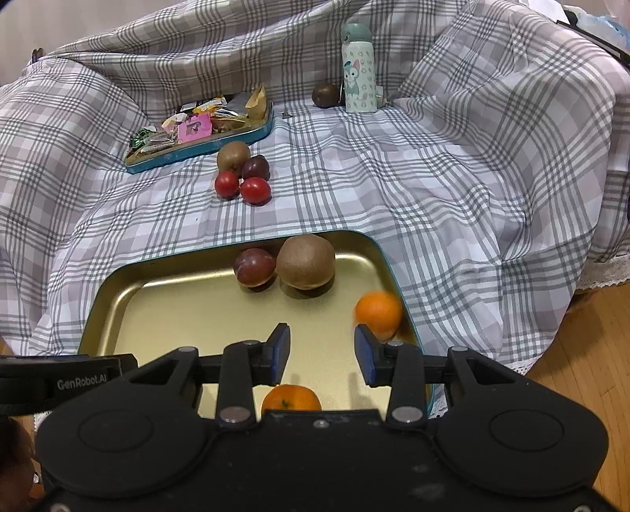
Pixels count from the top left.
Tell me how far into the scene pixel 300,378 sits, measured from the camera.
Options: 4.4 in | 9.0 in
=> 9.0 in
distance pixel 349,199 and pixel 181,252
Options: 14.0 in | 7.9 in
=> 7.9 in
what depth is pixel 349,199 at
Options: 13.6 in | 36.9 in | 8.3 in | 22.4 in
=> 13.6 in
